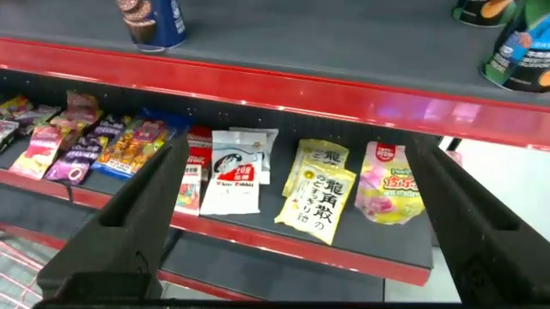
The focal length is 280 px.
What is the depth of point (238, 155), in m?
0.713
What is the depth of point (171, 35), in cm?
31.8
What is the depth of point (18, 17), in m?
0.419
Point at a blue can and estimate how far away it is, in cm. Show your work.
Location: (151, 16)
Opposite edges: (127, 25), (184, 25)
Size in the image = 184 - 127 = 57 px
True size ≈ 6.0 cm
Depth = focal length * true size / size in the image = 280 * 6.0 / 57 = 29.5 cm
